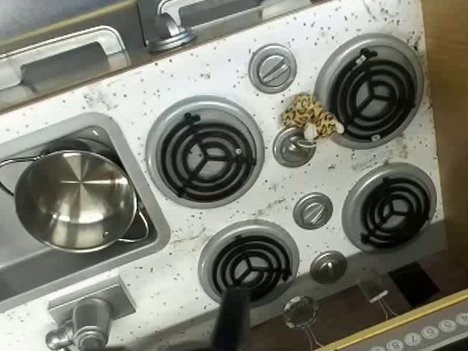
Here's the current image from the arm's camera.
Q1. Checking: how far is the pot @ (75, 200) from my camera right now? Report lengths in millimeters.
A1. 596

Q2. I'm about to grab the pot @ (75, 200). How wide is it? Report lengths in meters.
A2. 0.127

